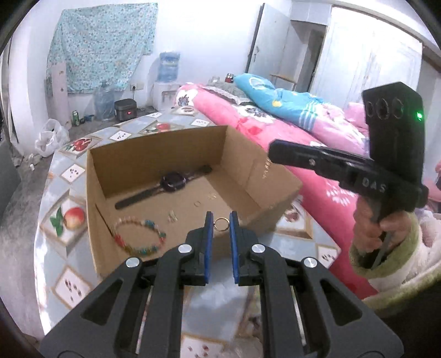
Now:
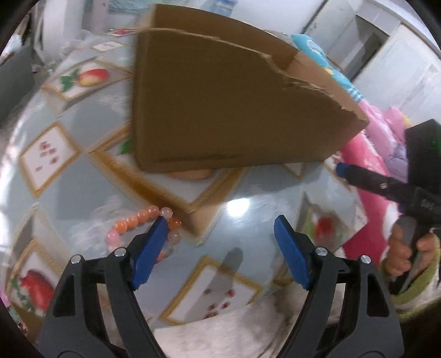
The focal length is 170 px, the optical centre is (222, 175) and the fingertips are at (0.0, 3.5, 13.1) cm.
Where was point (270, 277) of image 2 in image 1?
[232, 334]
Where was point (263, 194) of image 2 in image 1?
[212, 287]
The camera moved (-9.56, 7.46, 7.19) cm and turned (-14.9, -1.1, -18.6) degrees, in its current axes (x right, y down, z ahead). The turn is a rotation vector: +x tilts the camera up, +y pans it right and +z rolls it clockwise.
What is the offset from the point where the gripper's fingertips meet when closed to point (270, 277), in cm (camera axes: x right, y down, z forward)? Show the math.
Same point in image 1: (232, 334)
Lens distortion: too large to triangulate
Depth by eye ≈ 13.1 cm
Right of the camera ≈ 4.5 cm
Down from the camera ≈ 9.4 cm
Offset = (right, down, depth) − fingertips = (4.5, 9.4, 13.1) − (0.0, 3.5, 13.1) = (4.5, 5.9, 0.0) cm
Between the fingers? no
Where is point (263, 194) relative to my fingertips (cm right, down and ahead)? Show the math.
Same point in image 1: (212, 287)
Lens distortion: too large to triangulate
Depth by eye ≈ 17.3 cm
Right of the camera = (x − centre x) × depth / focal length = (263 − 222) × 17.3 / 170 = 4.2 cm
Down from the camera = (y − centre y) × depth / focal length = (194 − 175) × 17.3 / 170 = 1.9 cm
Offset = (right, down, depth) − fingertips = (4.2, 1.9, 17.3) − (0.0, 3.5, 13.1) = (4.2, -1.6, 4.2) cm
Between the fingers? no
